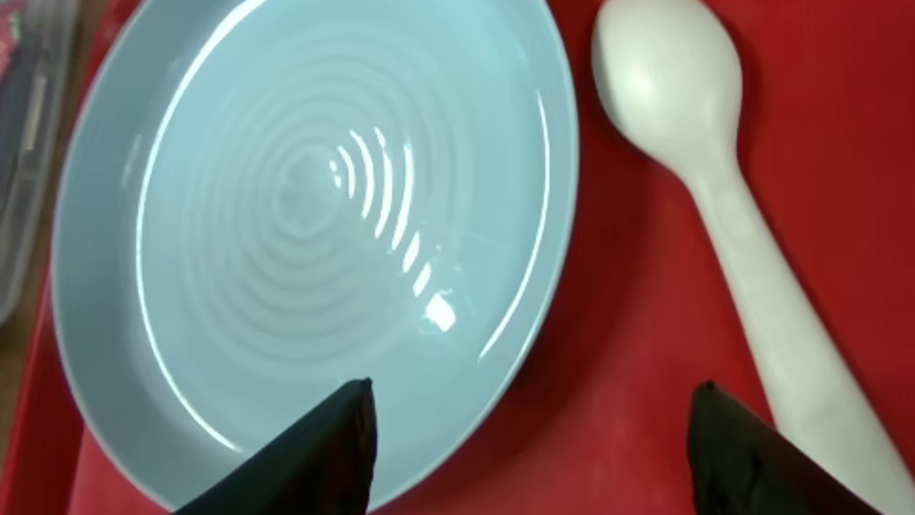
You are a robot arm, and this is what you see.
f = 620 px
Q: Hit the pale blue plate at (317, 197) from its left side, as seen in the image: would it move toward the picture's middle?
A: yes
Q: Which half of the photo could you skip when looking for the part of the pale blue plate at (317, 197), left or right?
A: right
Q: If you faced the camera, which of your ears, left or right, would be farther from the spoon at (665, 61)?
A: right
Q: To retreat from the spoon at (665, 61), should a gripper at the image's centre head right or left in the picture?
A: left
